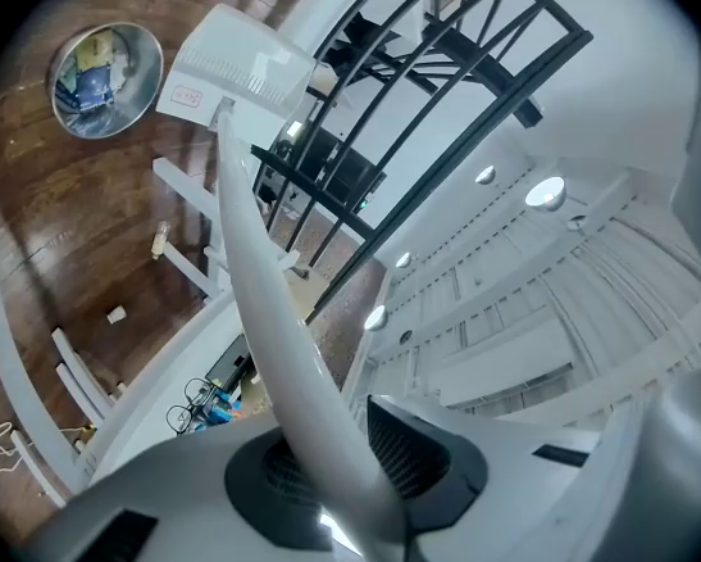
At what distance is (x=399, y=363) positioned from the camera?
3.335 metres

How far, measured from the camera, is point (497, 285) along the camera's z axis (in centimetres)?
235.3

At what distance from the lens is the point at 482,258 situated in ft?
10.222

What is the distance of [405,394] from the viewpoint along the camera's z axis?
104.05 inches

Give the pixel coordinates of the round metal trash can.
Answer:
(108,64)

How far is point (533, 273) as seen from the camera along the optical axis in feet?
6.624

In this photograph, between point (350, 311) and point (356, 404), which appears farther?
point (350, 311)

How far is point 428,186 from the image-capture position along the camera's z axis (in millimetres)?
703

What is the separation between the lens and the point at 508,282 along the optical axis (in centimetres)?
226.5

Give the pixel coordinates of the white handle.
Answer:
(274,331)

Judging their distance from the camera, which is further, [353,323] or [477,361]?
[353,323]

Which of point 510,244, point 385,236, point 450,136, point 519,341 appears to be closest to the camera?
point 385,236

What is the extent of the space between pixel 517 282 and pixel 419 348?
1.895 meters

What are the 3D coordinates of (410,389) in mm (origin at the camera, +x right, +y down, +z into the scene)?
(930, 1671, 2639)

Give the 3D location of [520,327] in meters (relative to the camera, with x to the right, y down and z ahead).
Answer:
(1.765, 0.456, 1.564)

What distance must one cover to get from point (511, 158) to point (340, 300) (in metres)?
5.224

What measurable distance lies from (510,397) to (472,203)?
14.588 ft

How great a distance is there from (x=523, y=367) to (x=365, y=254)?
176.8 centimetres

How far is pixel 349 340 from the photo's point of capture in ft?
12.950
